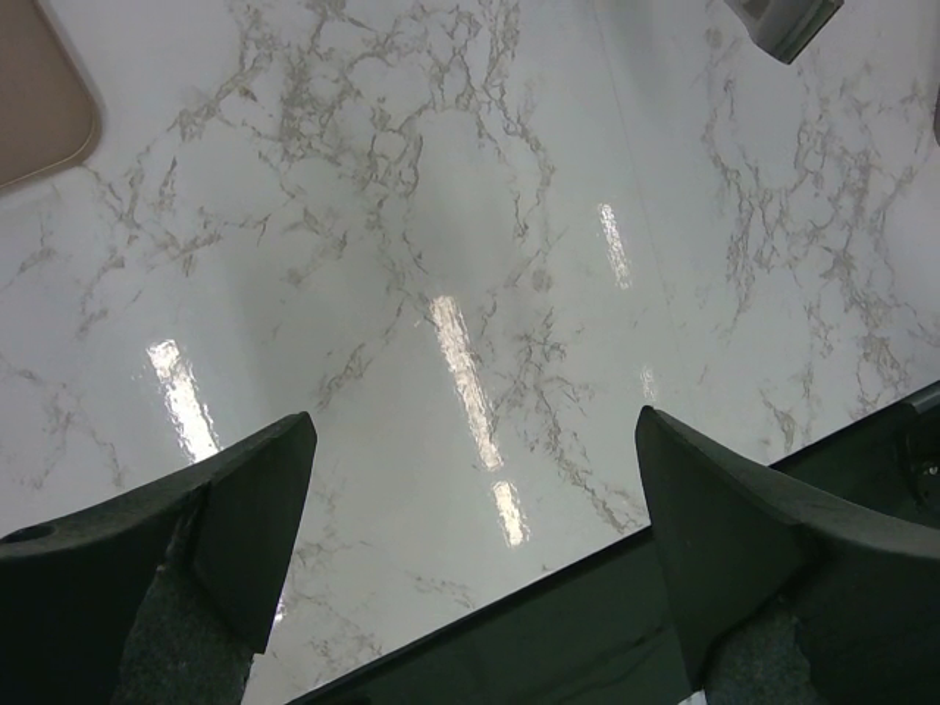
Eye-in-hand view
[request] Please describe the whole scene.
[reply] The camera looks down at a glossy white surface with grey-brown marble veining and bright streaks of reflected light. A tan item with a rounded corner is partly in view at the top left, and part of a grey and white object shows at the top right. Two dark gripper fingers reach in from the bottom, where the surface's edge gives way to a dark area.
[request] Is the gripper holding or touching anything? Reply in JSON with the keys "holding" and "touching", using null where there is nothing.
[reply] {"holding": null, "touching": null}
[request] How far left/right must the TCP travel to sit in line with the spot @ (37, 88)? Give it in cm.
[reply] left by 18.6 centimetres
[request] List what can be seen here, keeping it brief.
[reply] Marbled surface, tan round-cornered item, grey and white object, two dark gripper fingers
